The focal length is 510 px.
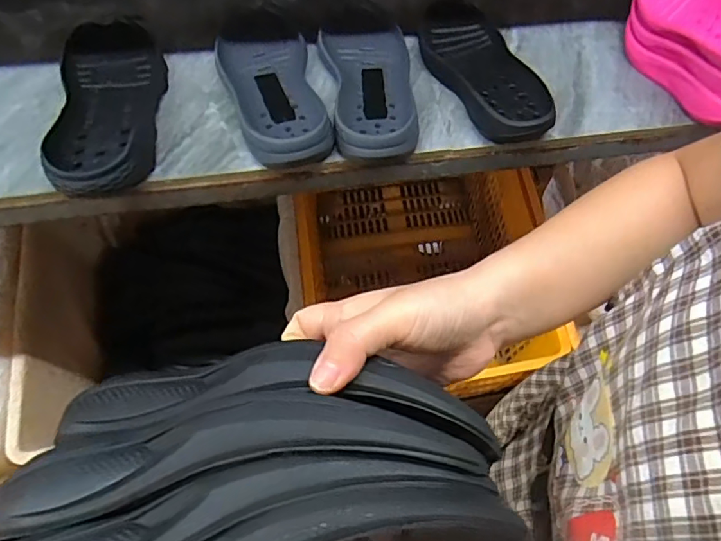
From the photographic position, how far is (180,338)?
1.089 m

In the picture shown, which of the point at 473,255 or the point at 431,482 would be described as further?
the point at 473,255

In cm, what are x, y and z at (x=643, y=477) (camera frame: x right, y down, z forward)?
(12.1, 8.8, 20.2)

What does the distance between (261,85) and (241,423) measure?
1.656ft

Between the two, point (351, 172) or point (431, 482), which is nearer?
point (431, 482)

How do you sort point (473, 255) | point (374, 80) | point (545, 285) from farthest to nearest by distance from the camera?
point (473, 255) > point (374, 80) > point (545, 285)

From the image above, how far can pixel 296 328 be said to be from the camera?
305mm

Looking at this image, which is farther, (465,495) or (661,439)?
(465,495)

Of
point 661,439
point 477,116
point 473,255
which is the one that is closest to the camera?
point 661,439

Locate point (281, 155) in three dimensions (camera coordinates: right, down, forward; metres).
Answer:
(-0.075, -0.118, 0.544)

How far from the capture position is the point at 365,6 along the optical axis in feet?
2.346

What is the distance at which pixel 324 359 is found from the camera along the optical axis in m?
0.242

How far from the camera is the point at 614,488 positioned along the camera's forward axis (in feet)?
0.756

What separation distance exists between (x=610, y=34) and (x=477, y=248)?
757 mm

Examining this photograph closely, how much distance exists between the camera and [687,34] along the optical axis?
548 millimetres

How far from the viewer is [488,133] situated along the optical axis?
551mm

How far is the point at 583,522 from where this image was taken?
0.249 meters

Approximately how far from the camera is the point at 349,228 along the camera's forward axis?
1.436 metres

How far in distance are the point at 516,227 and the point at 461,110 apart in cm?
48.5

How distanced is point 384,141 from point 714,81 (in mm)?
376

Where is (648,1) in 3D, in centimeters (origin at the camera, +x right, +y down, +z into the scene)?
(37.6, -35.1, 61.9)

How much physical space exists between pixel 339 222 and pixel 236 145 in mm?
839
